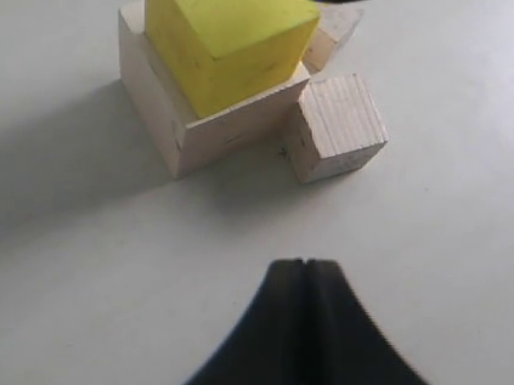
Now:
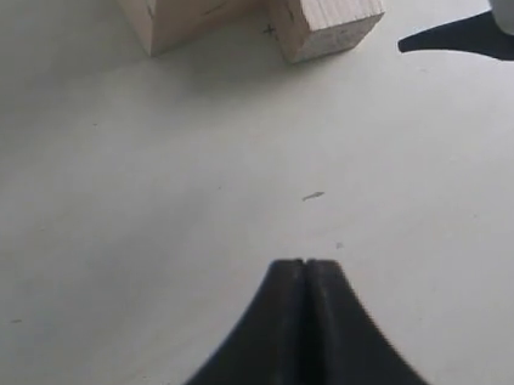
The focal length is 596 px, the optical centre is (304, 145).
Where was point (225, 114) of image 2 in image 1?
[242, 232]
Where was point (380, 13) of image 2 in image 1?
[384, 142]
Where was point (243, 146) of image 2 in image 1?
[258, 262]
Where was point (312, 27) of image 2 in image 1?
[322, 155]
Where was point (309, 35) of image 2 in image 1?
[319, 162]
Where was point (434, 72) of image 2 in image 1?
[436, 190]
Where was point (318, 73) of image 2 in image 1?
[328, 192]
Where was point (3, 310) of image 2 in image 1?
out of view
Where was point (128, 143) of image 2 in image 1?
[152, 260]
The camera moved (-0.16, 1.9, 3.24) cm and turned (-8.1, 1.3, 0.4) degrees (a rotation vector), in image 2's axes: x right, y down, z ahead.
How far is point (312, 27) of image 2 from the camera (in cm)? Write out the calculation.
Same point in image 1: (322, 155)
Lens distortion: small
With the camera's turn undone = (322, 155) rotated by (8.1, -1.3, -0.4) degrees = (308, 70)
Parallax in y = 70 - 27 = 43 px
Pixels from centre = 70 - 145 = -75 px
Depth = (focal length * move down - pixels from centre * move ahead) / parallax = (596 * 1.9 - (-75) * 3.24) / 43 = (1132.4 - (-243)) / 43 = 1375.4 / 43 = 32.0 cm
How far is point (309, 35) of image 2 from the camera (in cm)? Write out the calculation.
Same point in image 1: (319, 162)
Lens distortion: small
With the camera's turn undone = (319, 162) rotated by (8.1, -1.3, -0.4) degrees = (305, 77)
Parallax in y = 77 - 35 = 42 px
Pixels from centre = 77 - 145 = -68 px
Depth = (focal length * move down - pixels from centre * move ahead) / parallax = (596 * 1.9 - (-68) * 3.24) / 42 = (1132.4 - (-220.32)) / 42 = 1352.72 / 42 = 32.2 cm
